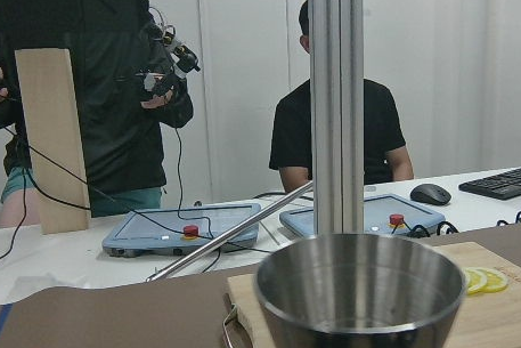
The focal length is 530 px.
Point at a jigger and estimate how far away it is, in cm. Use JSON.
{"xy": [360, 307], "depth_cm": 15.3}
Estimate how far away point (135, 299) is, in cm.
60.1
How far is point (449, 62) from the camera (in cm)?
284.9
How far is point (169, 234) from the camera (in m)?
1.05
